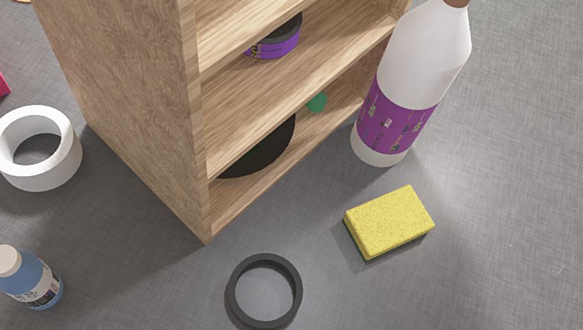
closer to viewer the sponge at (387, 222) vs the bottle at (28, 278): the bottle
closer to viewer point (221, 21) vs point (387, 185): point (221, 21)
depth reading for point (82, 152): 72 cm
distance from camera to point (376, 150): 72 cm
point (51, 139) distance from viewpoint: 72 cm
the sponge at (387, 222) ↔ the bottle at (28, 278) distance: 43 cm
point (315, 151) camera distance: 76 cm
